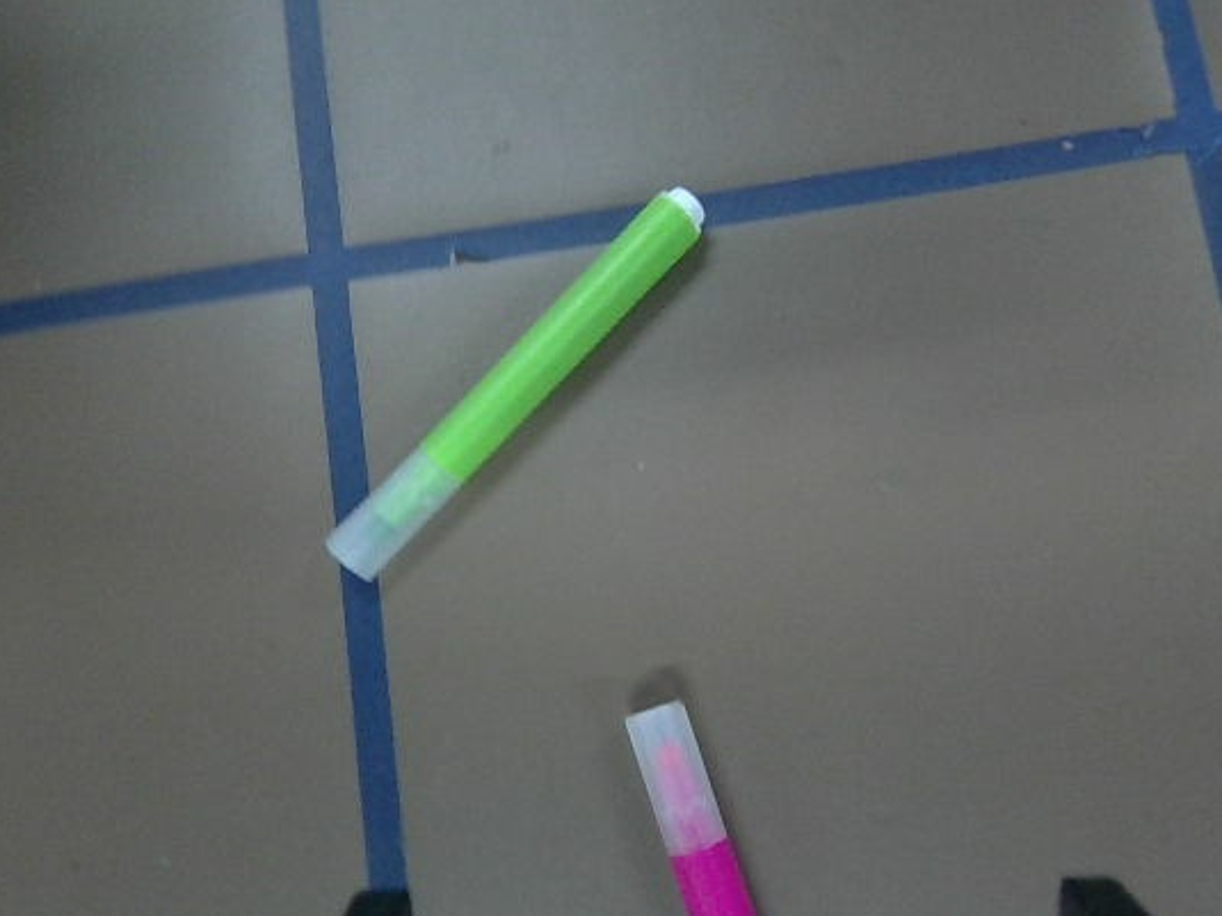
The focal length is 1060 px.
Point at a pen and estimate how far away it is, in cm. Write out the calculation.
Position in the image: (663, 229)
Opposite edges: (343, 565), (696, 197)
Span in the image = sqrt((696 - 343)^2 + (565 - 197)^2) = 510 px
True span ≈ 13.2 cm
Distance from the camera = focal length * true span / span in the image = 1060 * 13.2 / 510 = 27.4 cm
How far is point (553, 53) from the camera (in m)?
0.296
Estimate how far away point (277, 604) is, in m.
0.279
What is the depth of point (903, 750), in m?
0.264
